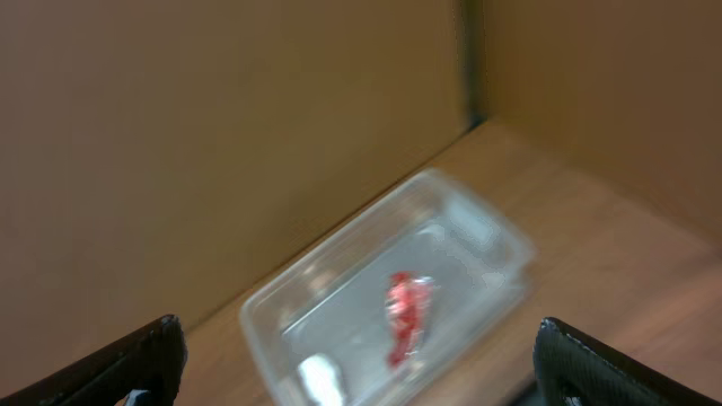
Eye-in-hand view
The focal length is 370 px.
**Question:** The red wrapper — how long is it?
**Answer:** Approximately 12 cm

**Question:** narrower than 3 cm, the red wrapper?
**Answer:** No

